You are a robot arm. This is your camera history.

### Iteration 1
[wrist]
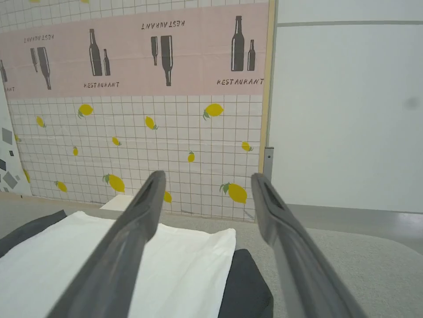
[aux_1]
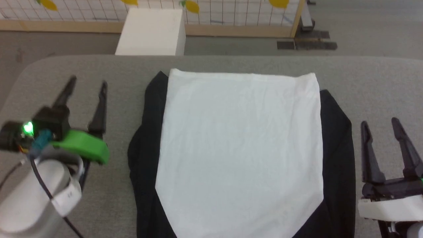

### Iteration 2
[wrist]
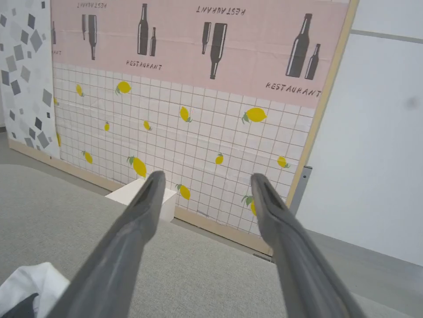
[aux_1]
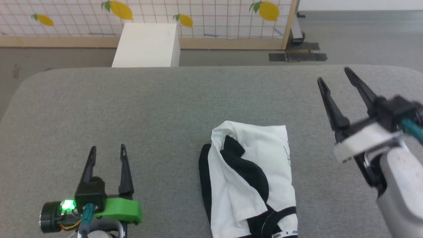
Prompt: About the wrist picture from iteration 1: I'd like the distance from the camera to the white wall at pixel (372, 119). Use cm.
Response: 94.8 centimetres

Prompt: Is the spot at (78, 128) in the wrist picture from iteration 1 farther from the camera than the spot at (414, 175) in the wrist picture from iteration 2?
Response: yes

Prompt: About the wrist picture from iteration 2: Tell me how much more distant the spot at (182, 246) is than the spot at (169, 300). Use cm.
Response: 10.6 centimetres

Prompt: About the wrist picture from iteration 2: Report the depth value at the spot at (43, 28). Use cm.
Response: 100.3 centimetres

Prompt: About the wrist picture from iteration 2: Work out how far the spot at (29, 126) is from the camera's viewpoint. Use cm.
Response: 124.7 centimetres

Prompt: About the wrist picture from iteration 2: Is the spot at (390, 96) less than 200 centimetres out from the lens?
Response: yes

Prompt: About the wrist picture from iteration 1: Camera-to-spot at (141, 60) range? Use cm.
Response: 85.0 centimetres

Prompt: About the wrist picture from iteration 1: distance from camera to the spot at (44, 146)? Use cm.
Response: 105.3 centimetres

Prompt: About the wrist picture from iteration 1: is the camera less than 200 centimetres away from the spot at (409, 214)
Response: yes

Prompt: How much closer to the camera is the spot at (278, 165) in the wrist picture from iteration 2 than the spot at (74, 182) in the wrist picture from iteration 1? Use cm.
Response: 28.5 centimetres

